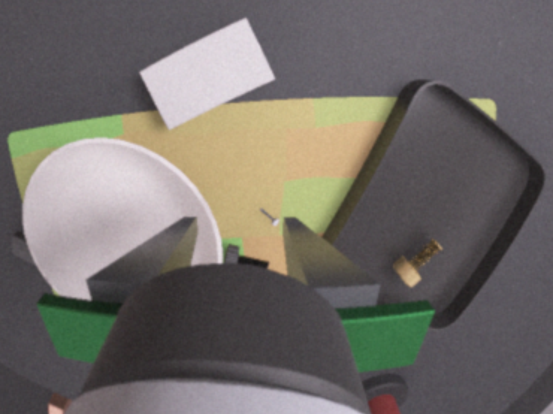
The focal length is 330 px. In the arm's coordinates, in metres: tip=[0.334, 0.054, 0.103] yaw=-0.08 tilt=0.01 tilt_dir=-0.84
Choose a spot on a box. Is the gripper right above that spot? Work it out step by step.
Box: pixel (207, 73)
Spot straight below the gripper: (244, 156)
Gap right in the picture ≈ -0.026 m
Gap up in the picture ≈ 0.067 m
Picture right, in the arm's axes = (cos(yaw), sin(yaw)) = (cos(-0.08), sin(-0.08)) = (0.997, -0.080)
Picture up, in the arm's axes = (-sin(yaw), cos(yaw)) = (0.080, 0.997)
Move = gap right * picture right + gap up * picture up = -0.026 * (0.997, -0.080) + 0.067 * (0.080, 0.997) = (-0.021, 0.069) m
Goal = tip + move = (0.334, 0.054) + (-0.021, 0.069) = (0.313, 0.123) m
Distance to move = sqrt((-0.021)^2 + 0.069^2) = 0.072 m
Lined up (within 0.02 m)? 0.072 >= 0.02, so no
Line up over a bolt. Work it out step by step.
Bolt: pixel (235, 257)
Spot straight below the gripper: (244, 156)
Gap right in the picture ≈ -0.007 m
Gap up in the picture ≈ -0.083 m
Picture right, in the arm's axes = (cos(yaw), sin(yaw)) = (cos(-0.08), sin(-0.08)) = (0.997, -0.080)
Picture up, in the arm's axes = (-sin(yaw), cos(yaw)) = (0.080, 0.997)
Move = gap right * picture right + gap up * picture up = -0.007 * (0.997, -0.080) + (-0.083) * (0.080, 0.997) = (-0.014, -0.082) m
Goal = tip + move = (0.334, 0.054) + (-0.014, -0.082) = (0.320, -0.028) m
Distance to move = sqrt((-0.014)^2 + (-0.082)^2) = 0.083 m
Lined up before moving (within 0.02 m)? 0.083 >= 0.02, so no
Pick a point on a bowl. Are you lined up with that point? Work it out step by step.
Bowl: pixel (106, 209)
Spot straight below the gripper: (244, 156)
Gap right in the picture ≈ -0.127 m
Gap up in the picture ≈ -0.048 m
Picture right, in the arm's axes = (cos(yaw), sin(yaw)) = (cos(-0.08), sin(-0.08)) = (0.997, -0.080)
Picture up, in the arm's axes = (-sin(yaw), cos(yaw)) = (0.080, 0.997)
Move = gap right * picture right + gap up * picture up = -0.127 * (0.997, -0.080) + (-0.048) * (0.080, 0.997) = (-0.130, -0.038) m
Goal = tip + move = (0.334, 0.054) + (-0.130, -0.038) = (0.204, 0.016) m
Distance to move = sqrt((-0.130)^2 + (-0.038)^2) = 0.135 m
Lined up (within 0.02 m)? 0.135 >= 0.02, so no
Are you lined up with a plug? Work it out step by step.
Plug: pixel (21, 247)
Spot straight below the gripper: (244, 156)
Gap right in the picture ≈ -0.236 m
Gap up in the picture ≈ -0.092 m
Picture right, in the arm's axes = (cos(yaw), sin(yaw)) = (cos(-0.08), sin(-0.08)) = (0.997, -0.080)
Picture up, in the arm's axes = (-sin(yaw), cos(yaw)) = (0.080, 0.997)
Move = gap right * picture right + gap up * picture up = -0.236 * (0.997, -0.080) + (-0.092) * (0.080, 0.997) = (-0.243, -0.073) m
Goal = tip + move = (0.334, 0.054) + (-0.243, -0.073) = (0.091, -0.019) m
Distance to move = sqrt((-0.243)^2 + (-0.073)^2) = 0.254 m
Lined up (within 0.02 m)? 0.254 >= 0.02, so no
